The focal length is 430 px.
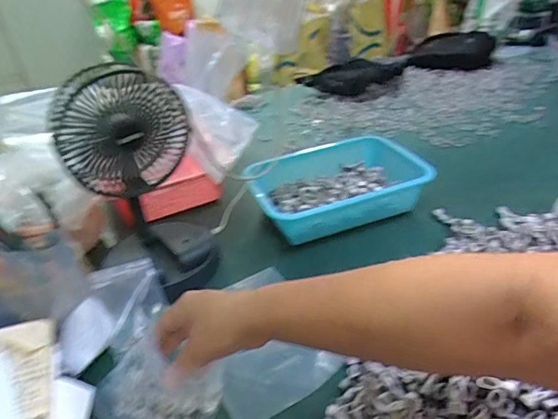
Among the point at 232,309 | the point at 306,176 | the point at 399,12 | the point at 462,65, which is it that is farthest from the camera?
the point at 399,12

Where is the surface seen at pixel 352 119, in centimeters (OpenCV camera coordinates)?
(17.1, -20.7, 100.7)

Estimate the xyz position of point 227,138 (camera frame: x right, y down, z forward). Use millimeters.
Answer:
(-90, -125, 763)

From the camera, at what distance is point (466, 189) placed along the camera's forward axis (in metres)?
0.70

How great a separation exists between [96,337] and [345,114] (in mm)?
747

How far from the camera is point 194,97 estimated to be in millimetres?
773

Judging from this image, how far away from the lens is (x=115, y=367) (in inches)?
19.34

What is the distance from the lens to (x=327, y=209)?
617 mm

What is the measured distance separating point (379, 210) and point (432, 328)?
1.253ft

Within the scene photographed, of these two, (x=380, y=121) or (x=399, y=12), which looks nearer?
(x=380, y=121)

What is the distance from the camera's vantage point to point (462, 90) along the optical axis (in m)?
0.99

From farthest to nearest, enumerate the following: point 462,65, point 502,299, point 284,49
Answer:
point 462,65 → point 284,49 → point 502,299

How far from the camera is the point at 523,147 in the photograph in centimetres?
79.8

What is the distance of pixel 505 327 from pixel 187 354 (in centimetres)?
25.3

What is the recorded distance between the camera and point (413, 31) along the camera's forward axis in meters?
2.42

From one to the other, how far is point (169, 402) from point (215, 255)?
24.8 cm

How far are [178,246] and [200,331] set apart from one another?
29.1 centimetres

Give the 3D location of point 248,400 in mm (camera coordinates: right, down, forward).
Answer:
(-31, 196, 447)

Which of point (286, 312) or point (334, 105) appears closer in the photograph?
point (286, 312)

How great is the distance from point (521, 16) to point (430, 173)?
0.71m

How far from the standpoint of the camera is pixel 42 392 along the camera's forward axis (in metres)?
0.35

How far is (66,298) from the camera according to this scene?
471mm

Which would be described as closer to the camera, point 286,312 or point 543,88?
point 286,312
